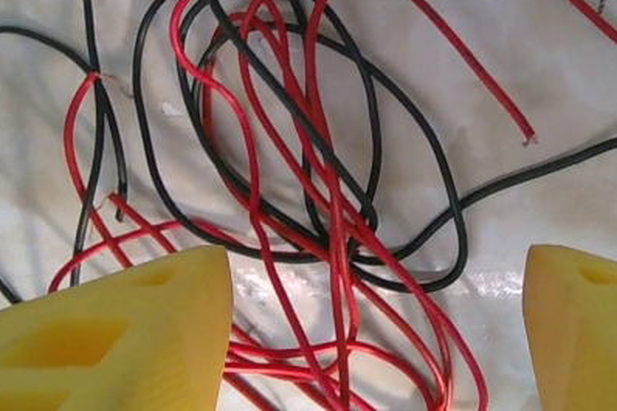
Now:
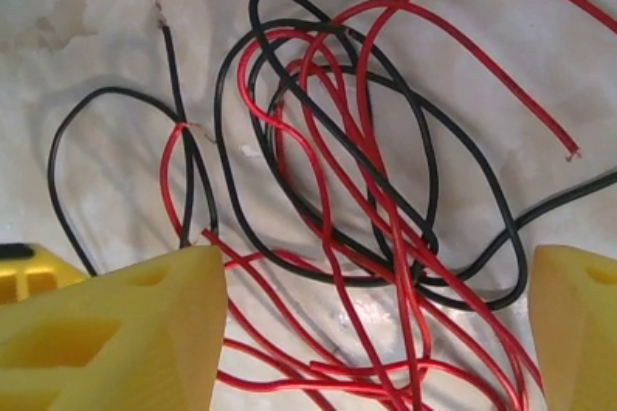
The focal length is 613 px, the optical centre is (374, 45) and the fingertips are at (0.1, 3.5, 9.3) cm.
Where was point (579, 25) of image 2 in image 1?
[546, 2]
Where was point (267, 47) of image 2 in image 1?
out of view
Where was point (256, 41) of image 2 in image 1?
out of view
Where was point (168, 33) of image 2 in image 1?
out of view
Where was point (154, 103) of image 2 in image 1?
[61, 48]
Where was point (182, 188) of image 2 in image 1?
[88, 146]
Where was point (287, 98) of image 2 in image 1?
[220, 54]
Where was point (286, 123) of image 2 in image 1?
[217, 81]
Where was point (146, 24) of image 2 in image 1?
out of view
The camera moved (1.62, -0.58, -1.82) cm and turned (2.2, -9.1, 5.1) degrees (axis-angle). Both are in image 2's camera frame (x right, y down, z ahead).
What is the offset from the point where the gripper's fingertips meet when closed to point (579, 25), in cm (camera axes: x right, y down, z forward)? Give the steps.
Match in image 1: (546, 2)
Lens distortion: small
With the camera's turn undone = (546, 2) rotated by (-2.2, 9.1, -5.1) degrees = (652, 3)
Parallax in x = 652 - 579 = 73 px
Pixels from centre = 652 - 374 = 278 px
Depth = (focal length * move right - pixels from centre * move ahead) / parallax = (613 * 1.62 - 278 * (-1.82)) / 73 = (993.06 - (-505.96)) / 73 = 1499.02 / 73 = 20.5 cm
Right of the camera = (x - centre x) * depth / focal length = (579 - 374) * 20.5 / 613 = 6.9 cm
Down from the camera = (y - centre y) * depth / focal length = (25 - 45) * 20.5 / 613 = -0.7 cm
Offset = (right, down, depth) - fingertips = (6.9, -0.7, 20.5) - (0.1, 3.5, 9.3) = (6.8, -4.2, 11.2) cm
Would the fingertips close on that exact spot? no
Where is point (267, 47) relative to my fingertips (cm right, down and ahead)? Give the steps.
Match in image 1: out of view, so can't triangulate
Depth by eye ~ 23.8 cm
Right of the camera = (x - centre x) * depth / focal length = (267 - 374) * 23.8 / 613 = -4.2 cm
Down from the camera = (y - centre y) * depth / focal length = (47 - 45) * 23.8 / 613 = 0.1 cm
Offset = (right, down, depth) - fingertips = (-4.2, 0.1, 23.8) - (0.1, 3.5, 9.3) = (-4.3, -3.4, 14.5) cm
Would the fingertips close on that exact spot? no
